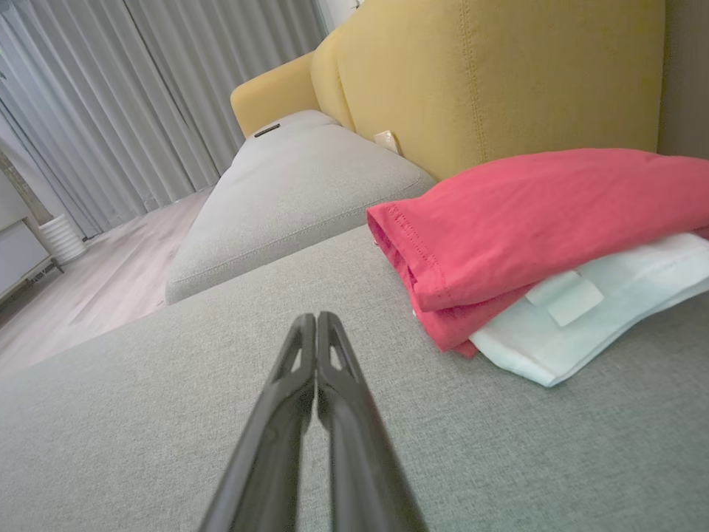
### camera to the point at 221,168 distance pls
3639 millimetres.

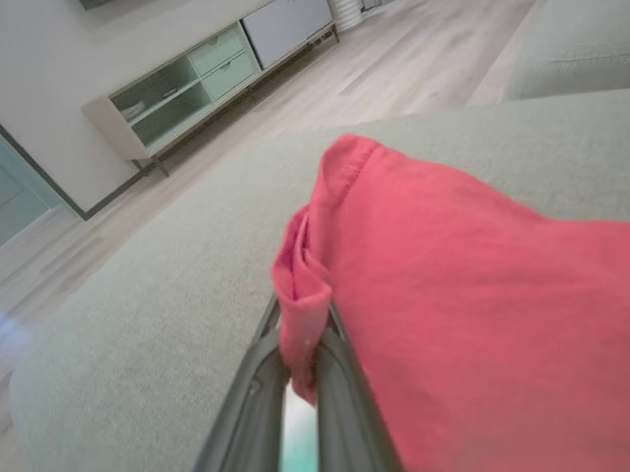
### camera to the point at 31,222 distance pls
2267 millimetres.

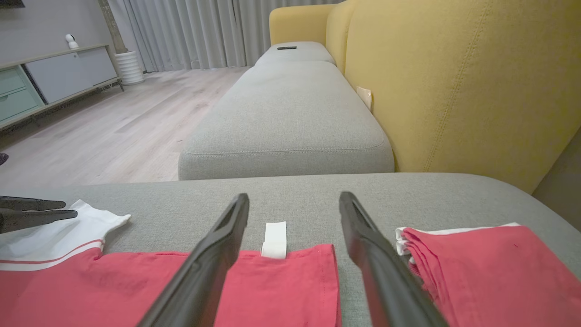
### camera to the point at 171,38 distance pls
3210 millimetres.

